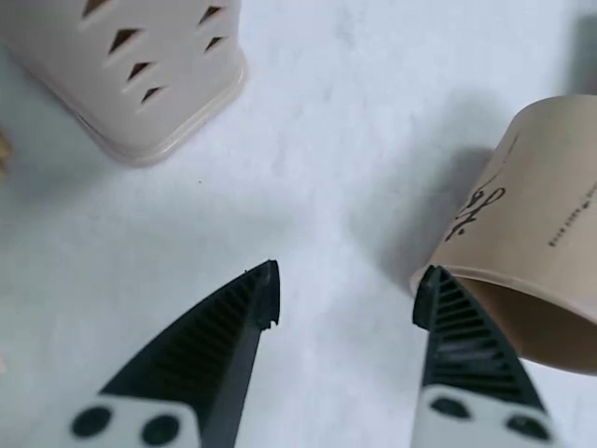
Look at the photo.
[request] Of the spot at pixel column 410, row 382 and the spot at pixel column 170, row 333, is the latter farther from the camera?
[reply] no
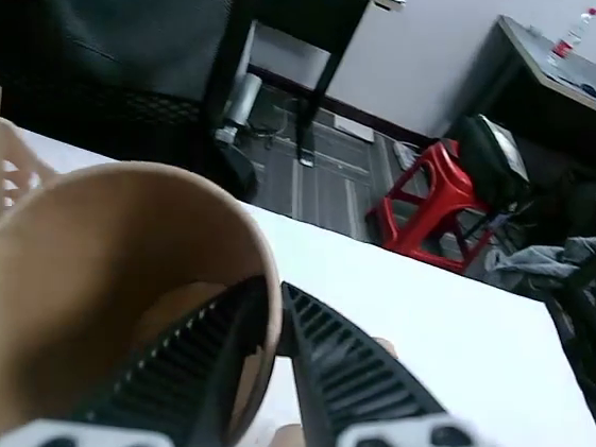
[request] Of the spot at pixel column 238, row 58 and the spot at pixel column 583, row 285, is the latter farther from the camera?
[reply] yes
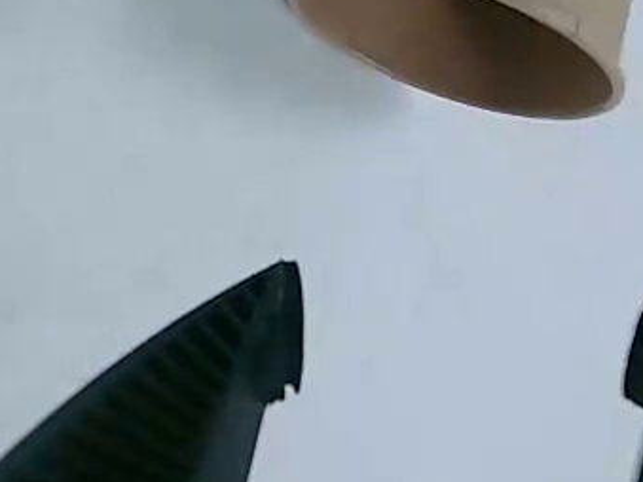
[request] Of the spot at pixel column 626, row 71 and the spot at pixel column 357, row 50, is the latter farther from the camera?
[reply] no
